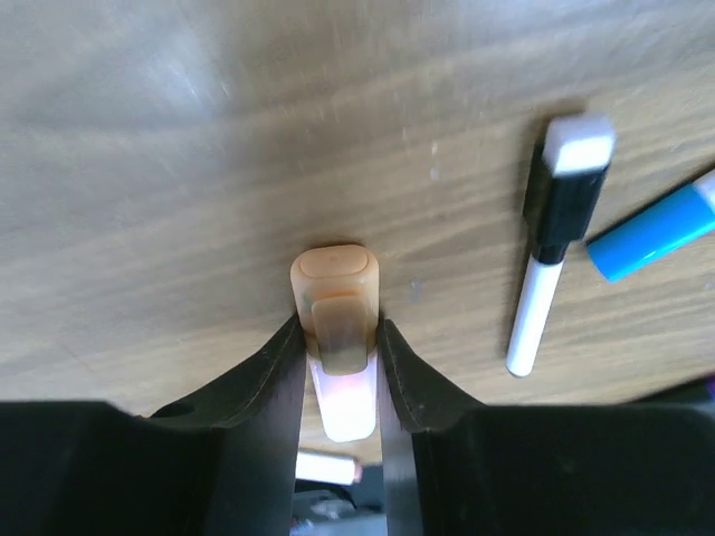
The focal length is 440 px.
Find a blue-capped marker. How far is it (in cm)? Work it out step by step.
Position in the image: (684, 214)
Endpoints: (649, 208), (672, 250)
Span in the image = √((672 − 649)² + (250 − 208)²) = 48 px
Real span ≈ 1.3 cm
Depth = focal length × real span ÷ span in the image = 440 × 1.3 ÷ 48 = 11.9 cm
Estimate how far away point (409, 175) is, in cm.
10.6
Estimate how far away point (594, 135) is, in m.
0.090
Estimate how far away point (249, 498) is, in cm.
6.9
